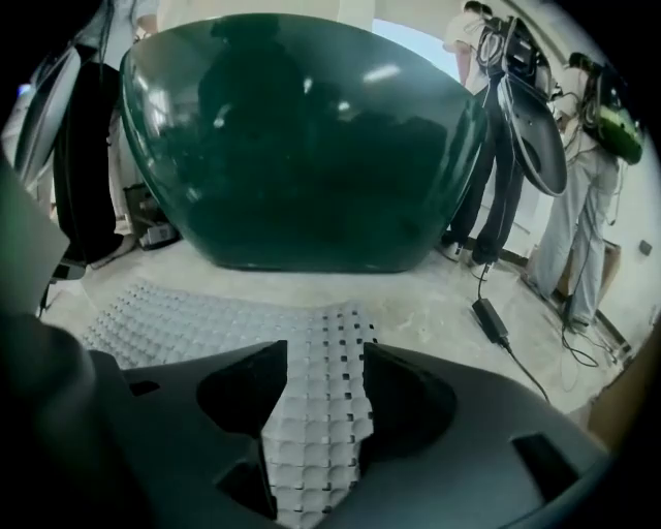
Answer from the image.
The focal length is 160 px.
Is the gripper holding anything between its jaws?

No, the gripper's jaws are open and not holding anything.

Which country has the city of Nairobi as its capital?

Nairobi is the capital of Kenya.

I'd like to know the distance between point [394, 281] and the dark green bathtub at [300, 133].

~417mm

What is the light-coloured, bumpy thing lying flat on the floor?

It looks like a textured mat with rows of raised bumps.

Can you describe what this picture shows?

A wide-angle view past open dark gripper jaws shows a large glossy green tub-like object on a pale floor with a bumpy light-coloured mat in front of it, and people standing around, some wearing equipment on their backs.

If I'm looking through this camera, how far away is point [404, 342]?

~258mm

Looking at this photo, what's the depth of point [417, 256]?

~433mm

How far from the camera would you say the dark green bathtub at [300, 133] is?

~192mm

